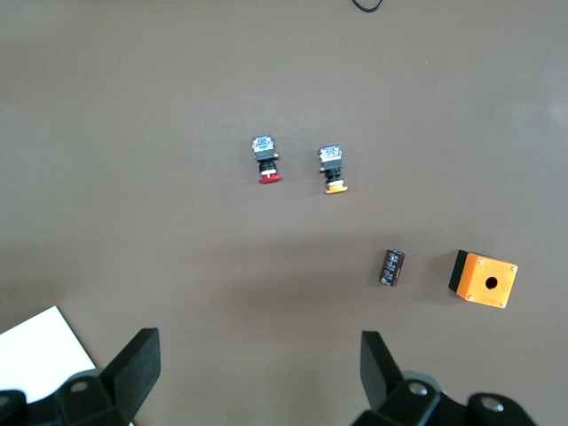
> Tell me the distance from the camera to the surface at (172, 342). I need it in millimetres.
Looks like 649 mm.
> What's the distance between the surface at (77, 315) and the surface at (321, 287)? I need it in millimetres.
~462 mm
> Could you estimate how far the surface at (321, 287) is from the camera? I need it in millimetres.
I'd estimate 639 mm.
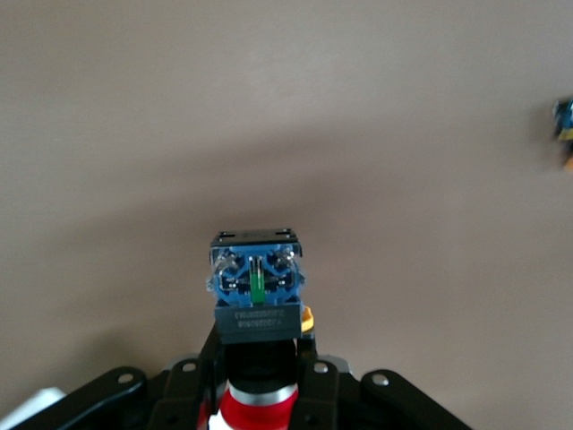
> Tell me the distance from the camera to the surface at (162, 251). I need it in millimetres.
Looks like 436 mm.
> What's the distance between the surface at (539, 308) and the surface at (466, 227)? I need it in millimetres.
~168 mm
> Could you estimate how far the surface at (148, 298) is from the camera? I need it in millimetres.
I'd estimate 455 mm.
